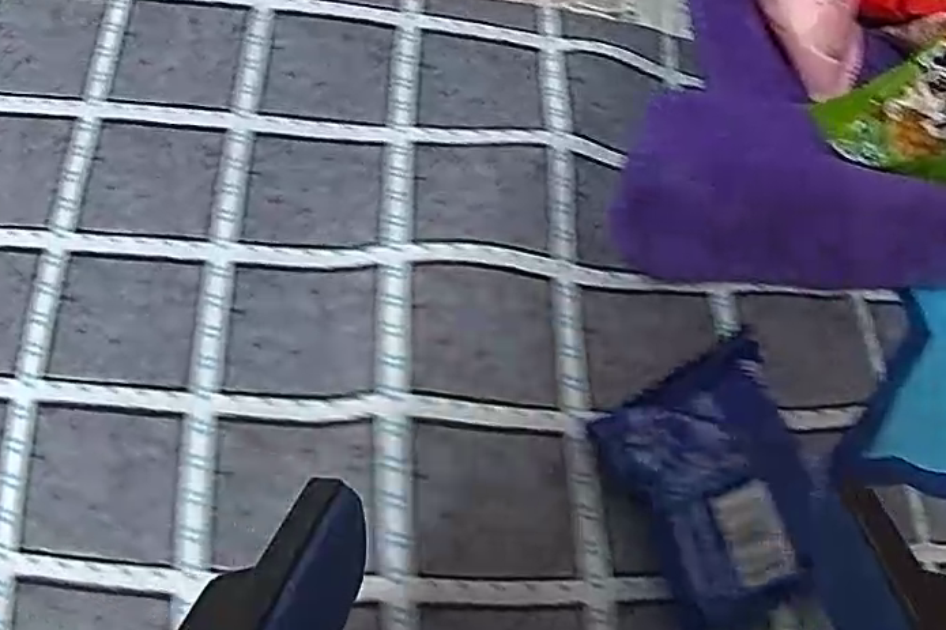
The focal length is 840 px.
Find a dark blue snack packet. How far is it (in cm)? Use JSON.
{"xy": [697, 449], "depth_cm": 17.8}
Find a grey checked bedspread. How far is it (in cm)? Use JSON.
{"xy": [61, 264], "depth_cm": 17.2}
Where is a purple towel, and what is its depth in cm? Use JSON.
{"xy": [727, 191], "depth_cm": 20.1}
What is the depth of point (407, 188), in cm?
20.9
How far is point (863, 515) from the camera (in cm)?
10.7
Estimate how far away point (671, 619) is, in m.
0.17
